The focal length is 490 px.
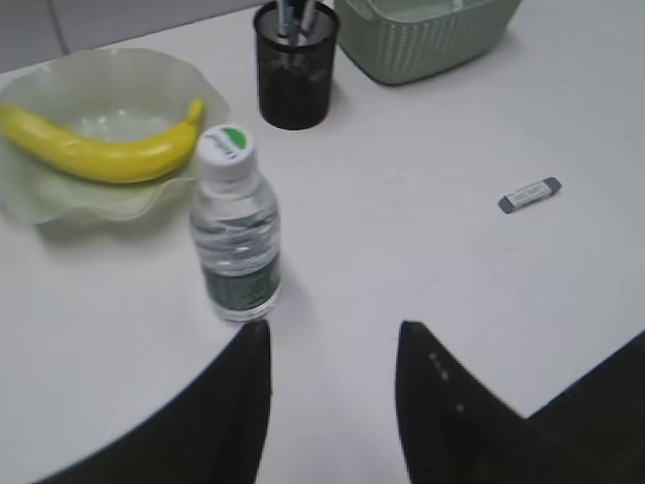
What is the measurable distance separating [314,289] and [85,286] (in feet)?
0.596

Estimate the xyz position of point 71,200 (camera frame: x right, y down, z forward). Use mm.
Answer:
(-225, -20, 447)

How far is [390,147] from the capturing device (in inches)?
19.84

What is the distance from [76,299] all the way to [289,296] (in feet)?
0.542

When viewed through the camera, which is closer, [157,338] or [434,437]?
[434,437]

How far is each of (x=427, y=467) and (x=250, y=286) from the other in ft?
0.858

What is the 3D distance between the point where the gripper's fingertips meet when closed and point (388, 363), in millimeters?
267

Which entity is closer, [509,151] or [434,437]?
[434,437]

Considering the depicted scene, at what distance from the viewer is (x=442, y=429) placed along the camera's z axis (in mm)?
80

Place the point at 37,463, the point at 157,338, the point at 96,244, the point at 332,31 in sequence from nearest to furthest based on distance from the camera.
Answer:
1. the point at 37,463
2. the point at 157,338
3. the point at 96,244
4. the point at 332,31

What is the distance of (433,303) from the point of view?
15.93 inches

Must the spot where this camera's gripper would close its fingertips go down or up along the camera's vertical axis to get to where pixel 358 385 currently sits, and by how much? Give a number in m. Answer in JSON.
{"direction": "down", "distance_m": 0.084}

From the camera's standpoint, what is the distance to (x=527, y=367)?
37.8cm

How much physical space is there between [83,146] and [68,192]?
48mm

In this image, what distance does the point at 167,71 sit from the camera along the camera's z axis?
491 mm

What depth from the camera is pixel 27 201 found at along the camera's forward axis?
0.406m

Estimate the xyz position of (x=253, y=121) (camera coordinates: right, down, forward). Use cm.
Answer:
(-7.2, -10.5, 51.5)

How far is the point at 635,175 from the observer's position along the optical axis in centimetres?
49.8

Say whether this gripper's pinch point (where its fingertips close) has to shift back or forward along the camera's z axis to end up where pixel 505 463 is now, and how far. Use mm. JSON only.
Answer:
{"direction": "back", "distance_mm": 55}

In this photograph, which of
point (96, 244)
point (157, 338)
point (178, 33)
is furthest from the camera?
point (178, 33)

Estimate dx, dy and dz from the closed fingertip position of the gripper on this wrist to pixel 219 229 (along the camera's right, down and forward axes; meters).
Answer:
(-0.064, -0.031, 0.173)

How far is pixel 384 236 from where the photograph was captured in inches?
17.32

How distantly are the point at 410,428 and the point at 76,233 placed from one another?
394mm

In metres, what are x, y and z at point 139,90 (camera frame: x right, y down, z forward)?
(-0.185, -0.134, 0.504)

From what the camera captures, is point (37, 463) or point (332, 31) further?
point (332, 31)

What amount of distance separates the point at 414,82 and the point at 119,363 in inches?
16.42

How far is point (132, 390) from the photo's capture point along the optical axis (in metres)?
0.351
